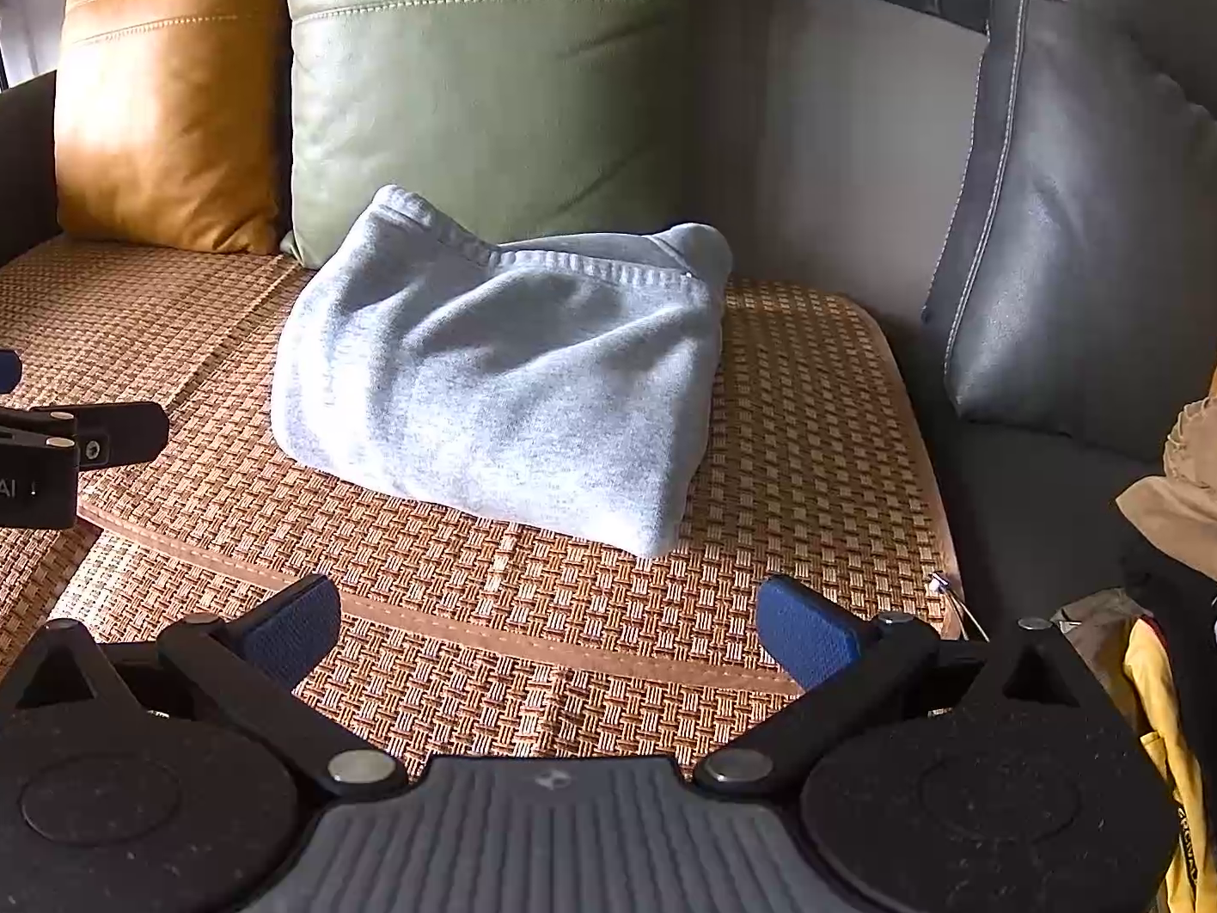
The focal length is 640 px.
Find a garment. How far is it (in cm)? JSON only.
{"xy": [527, 382], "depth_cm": 31.1}
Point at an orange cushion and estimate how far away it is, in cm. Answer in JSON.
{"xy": [174, 37], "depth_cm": 50.7}
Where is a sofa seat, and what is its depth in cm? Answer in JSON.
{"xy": [484, 634], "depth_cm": 30.1}
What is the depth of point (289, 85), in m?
0.603
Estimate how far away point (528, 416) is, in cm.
30.1
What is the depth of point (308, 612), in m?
0.109
